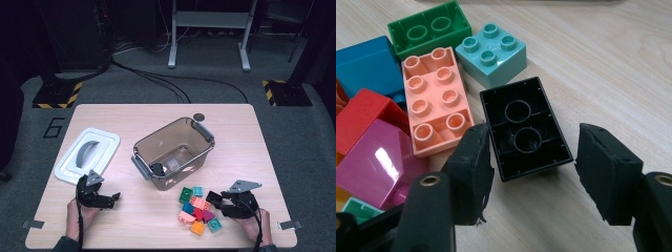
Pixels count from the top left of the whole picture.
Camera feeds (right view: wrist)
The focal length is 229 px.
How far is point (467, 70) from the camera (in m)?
0.150
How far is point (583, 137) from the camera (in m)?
0.088
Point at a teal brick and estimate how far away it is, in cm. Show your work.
Position in the image: (490, 46)
Edges: (469, 74), (515, 37)
Apparent span = sqrt((515 - 469)**2 + (74 - 37)**2) = 59 px
Physical span ~ 3.7 cm
Distance from the camera = focal length * physical span / apparent span = 229 * 3.7 / 59 = 14.4 cm
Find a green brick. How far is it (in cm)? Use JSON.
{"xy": [431, 28], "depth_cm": 15.5}
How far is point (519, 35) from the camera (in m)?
0.168
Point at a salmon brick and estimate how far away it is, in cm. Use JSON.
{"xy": [435, 99], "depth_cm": 12.2}
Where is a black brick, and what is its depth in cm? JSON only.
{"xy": [527, 128], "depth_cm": 9.3}
